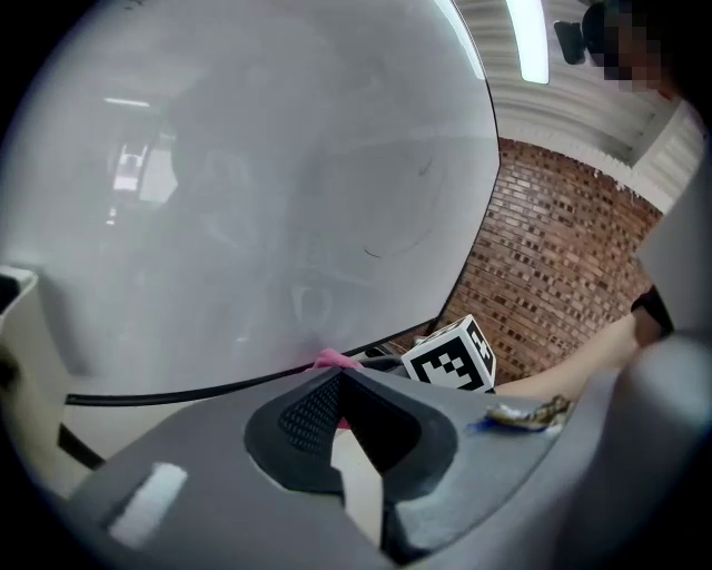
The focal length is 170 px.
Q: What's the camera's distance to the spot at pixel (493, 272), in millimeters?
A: 1130 millimeters.
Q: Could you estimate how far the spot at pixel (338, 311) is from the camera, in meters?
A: 0.346 meters.
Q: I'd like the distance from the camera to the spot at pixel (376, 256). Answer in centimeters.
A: 34.2 centimeters.
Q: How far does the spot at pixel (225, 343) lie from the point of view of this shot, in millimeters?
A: 220 millimeters.
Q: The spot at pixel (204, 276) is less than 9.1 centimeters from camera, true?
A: No.
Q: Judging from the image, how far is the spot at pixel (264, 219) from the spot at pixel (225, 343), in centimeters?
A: 20.1 centimeters.
